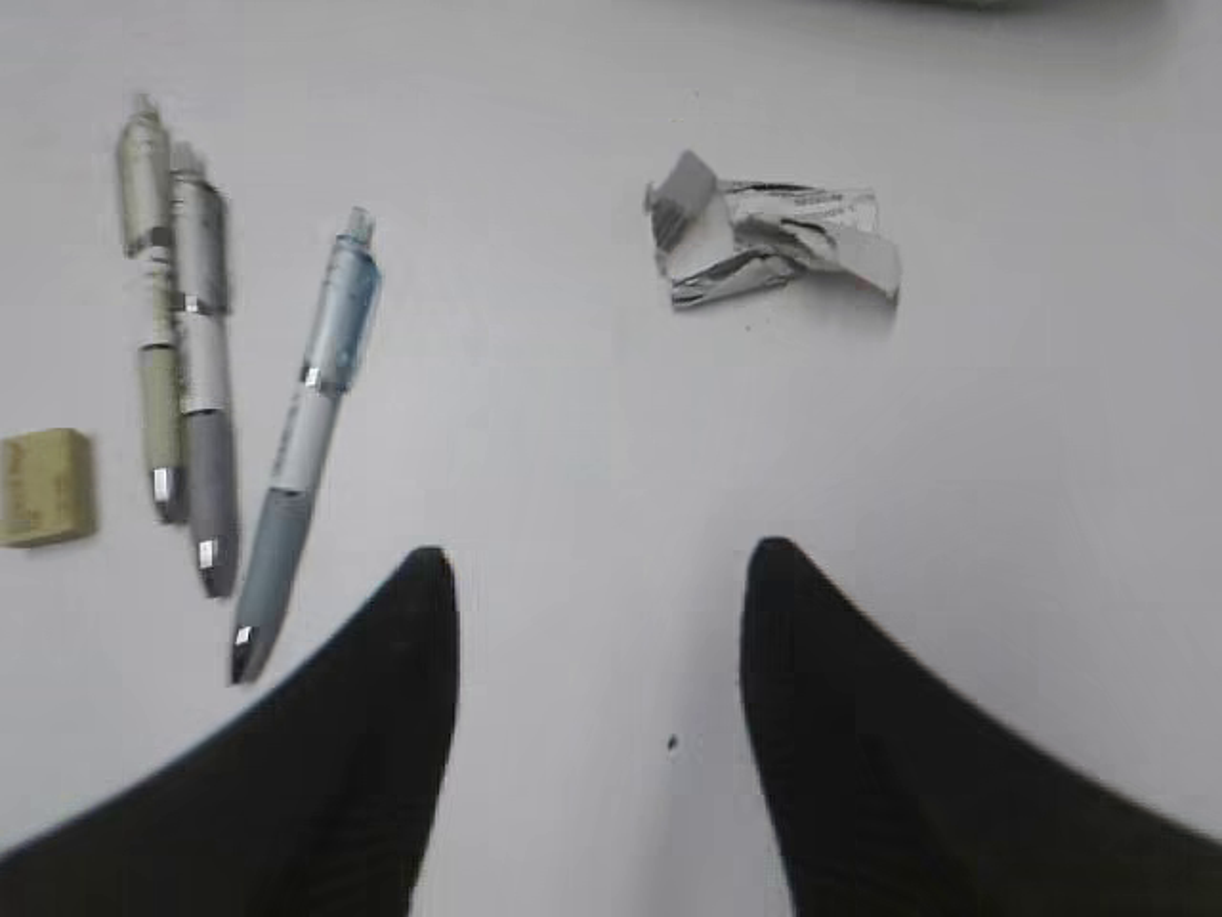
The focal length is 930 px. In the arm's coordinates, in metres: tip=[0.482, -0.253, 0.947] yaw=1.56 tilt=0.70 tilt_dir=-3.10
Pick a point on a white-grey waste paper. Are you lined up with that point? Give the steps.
White-grey waste paper: at (728, 237)
Spot straight below the gripper: (622, 656)
Offset right in the picture: about 0.036 m
Offset up in the picture: about 0.125 m
Picture right, in the arm's axes = (cos(yaw), sin(yaw)) = (cos(1.56), sin(1.56)) = (0.011, 1.000)
Picture up, in the arm's axes = (-sin(yaw), cos(yaw)) = (-1.000, 0.011)
Move = offset right * picture right + offset up * picture up = 0.036 * (0.011, 1.000) + 0.125 * (-1.000, 0.011) = (-0.125, 0.037) m
Target = tip + move = (0.482, -0.253) + (-0.125, 0.037) = (0.357, -0.216) m
Length of the move = sqrt((-0.125)^2 + 0.037^2) = 0.130 m
Lined up (within 0.02 m)? 0.130 >= 0.02, so no
